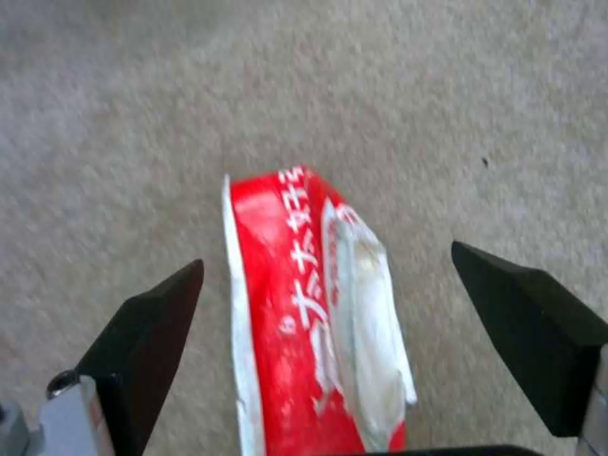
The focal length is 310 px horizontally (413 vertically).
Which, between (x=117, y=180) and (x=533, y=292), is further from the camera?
(x=117, y=180)

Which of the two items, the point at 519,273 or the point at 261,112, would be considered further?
the point at 261,112

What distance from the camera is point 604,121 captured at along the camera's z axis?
253 millimetres

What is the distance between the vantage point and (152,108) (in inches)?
9.15

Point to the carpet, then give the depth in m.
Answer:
(380, 95), 0.248 m

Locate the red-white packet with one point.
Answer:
(304, 316)

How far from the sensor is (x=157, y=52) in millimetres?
251

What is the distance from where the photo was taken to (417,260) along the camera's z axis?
203mm

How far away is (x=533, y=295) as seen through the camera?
3.41 inches

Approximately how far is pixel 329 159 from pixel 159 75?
14.3 centimetres

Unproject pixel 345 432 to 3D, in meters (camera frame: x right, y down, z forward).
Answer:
(0.020, 0.077, 0.153)

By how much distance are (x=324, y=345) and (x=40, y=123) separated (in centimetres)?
23.1

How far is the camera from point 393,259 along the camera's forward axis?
203mm

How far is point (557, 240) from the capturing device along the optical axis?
21.4 centimetres

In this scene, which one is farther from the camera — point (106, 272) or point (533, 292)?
point (106, 272)

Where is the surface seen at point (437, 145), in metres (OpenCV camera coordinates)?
(0.101, -0.045, 0.235)

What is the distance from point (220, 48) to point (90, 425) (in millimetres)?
237

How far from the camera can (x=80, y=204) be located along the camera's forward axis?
203mm

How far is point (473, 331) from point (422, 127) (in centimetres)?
11.7
